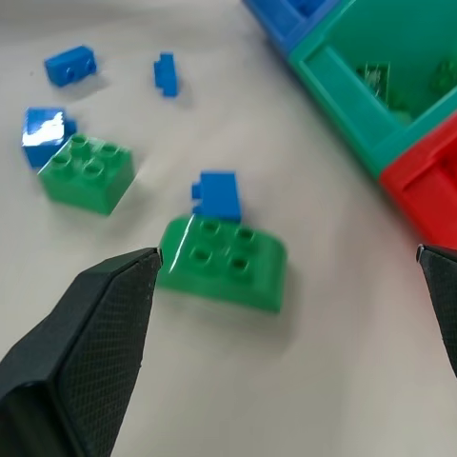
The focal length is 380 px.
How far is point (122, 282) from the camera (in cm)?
7.6
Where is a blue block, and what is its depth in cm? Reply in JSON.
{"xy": [215, 190], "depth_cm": 20.2}
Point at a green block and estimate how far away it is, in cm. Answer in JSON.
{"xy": [215, 259], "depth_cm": 16.8}
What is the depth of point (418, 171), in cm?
20.3
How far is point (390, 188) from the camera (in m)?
0.213
